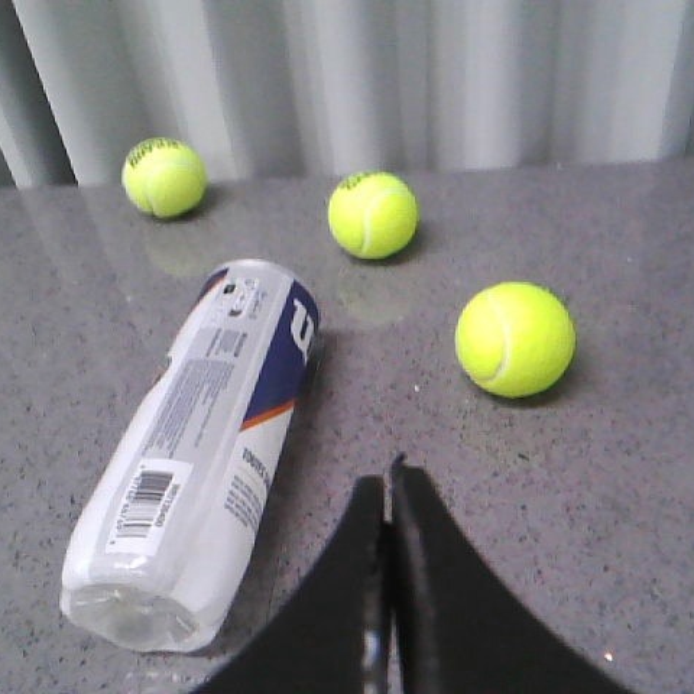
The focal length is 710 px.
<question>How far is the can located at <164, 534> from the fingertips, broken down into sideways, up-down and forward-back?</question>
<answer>Left: 3.5 inches, down: 4.1 inches, forward: 5.4 inches.</answer>
